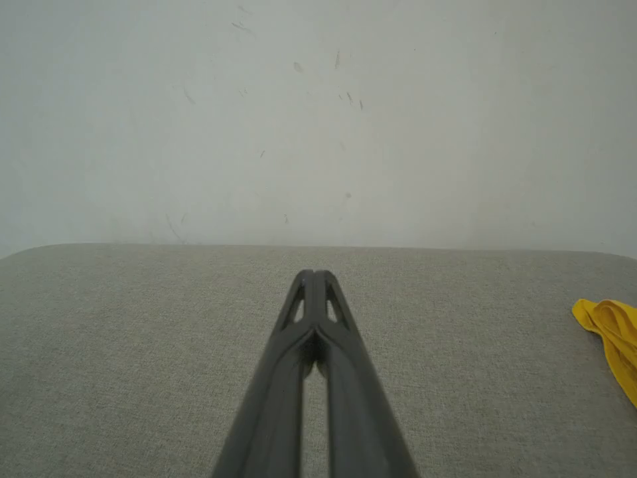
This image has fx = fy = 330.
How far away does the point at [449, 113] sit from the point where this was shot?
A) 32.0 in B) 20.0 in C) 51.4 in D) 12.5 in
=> B)
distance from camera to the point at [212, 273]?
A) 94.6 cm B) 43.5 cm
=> B)
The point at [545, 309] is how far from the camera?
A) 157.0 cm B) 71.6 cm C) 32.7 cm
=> C)
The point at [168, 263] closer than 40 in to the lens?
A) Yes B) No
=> A)
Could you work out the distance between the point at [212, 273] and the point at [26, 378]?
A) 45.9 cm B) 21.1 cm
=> B)
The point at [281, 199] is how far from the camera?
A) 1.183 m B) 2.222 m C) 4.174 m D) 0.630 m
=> D)
